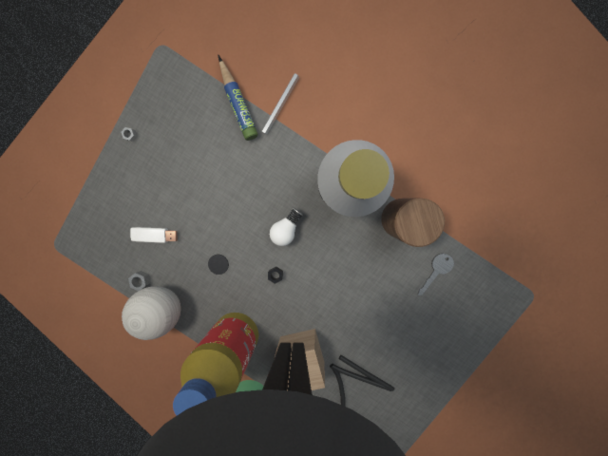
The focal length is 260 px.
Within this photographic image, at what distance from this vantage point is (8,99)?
1.221m

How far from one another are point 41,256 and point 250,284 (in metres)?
0.263

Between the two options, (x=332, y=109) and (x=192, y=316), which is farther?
(x=192, y=316)

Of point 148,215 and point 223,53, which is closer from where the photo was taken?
point 223,53

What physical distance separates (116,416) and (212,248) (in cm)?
168.5

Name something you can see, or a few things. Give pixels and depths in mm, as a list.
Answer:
- ball (151, 313): 268 mm
- key (438, 269): 293 mm
- cylinder (413, 220): 238 mm
- nut (272, 277): 304 mm
- bottle (355, 178): 161 mm
- bulb (285, 228): 277 mm

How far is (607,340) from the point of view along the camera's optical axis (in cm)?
29.4

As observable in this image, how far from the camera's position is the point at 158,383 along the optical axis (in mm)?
334

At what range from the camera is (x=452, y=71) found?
0.273 m

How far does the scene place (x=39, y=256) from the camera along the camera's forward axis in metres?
0.324

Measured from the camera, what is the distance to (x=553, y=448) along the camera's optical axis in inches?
12.29

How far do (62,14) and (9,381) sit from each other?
6.041ft

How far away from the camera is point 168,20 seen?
0.932 ft

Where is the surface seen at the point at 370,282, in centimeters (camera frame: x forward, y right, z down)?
(30.3, 7.7, 6.3)

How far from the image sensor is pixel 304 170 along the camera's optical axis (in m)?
0.293

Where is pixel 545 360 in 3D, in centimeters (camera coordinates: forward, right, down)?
(30.1, 27.7, 15.2)

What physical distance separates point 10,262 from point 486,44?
60.2 centimetres
